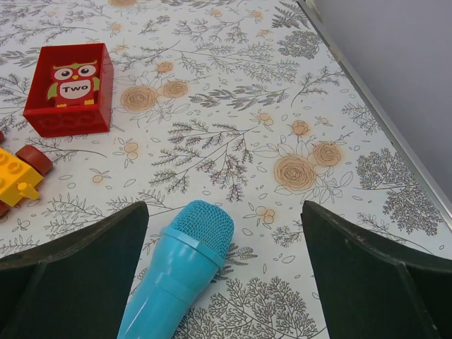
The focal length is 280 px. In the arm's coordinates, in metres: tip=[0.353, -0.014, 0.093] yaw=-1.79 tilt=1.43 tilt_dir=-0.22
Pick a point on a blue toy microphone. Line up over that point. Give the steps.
Blue toy microphone: at (187, 261)
Where the gripper would land: (221, 235)
Error right in the image ≈ -0.022 m
Error up in the image ≈ -0.018 m
Image right, in the arm's axes = (cos(yaw), sin(yaw)) = (cos(-1.79), sin(-1.79)) = (-0.217, -0.976)
Image up, in the arm's axes = (-sin(yaw), cos(yaw)) = (0.976, -0.217)
Move = error right × image right + error up × image up = -0.022 × (-0.217, -0.976) + (-0.018) × (0.976, -0.217) = (-0.013, 0.025) m
Target = tip + move = (0.353, -0.014) + (-0.013, 0.025) = (0.340, 0.011) m
Distance to move = √((-0.013)² + 0.025²) = 0.028 m
Lined up before the move (within 0.02 m)? 0.028 ≥ 0.02, so no
